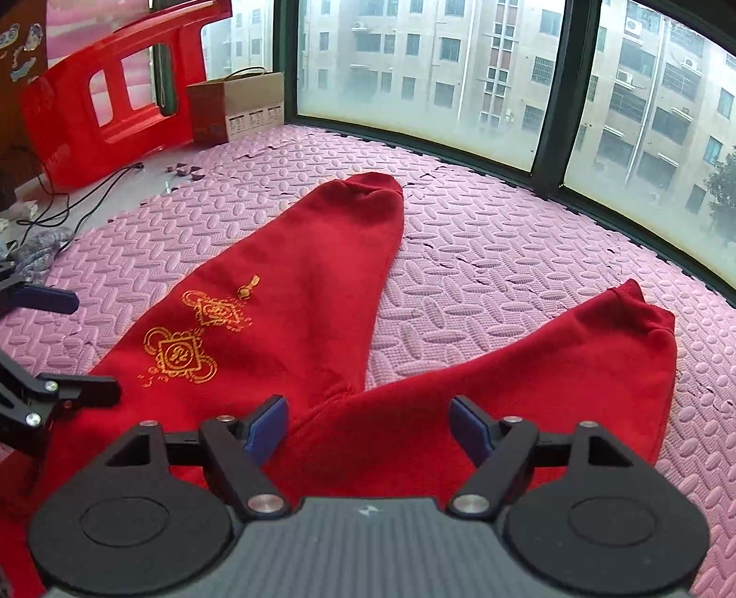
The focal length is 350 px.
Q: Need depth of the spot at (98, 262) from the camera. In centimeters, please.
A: I'd estimate 29.4 cm.
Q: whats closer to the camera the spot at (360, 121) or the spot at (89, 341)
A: Looks like the spot at (89, 341).
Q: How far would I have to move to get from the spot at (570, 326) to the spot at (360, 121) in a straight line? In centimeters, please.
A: approx 62.5 cm
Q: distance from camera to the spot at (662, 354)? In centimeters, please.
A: I'd say 20.7 cm.
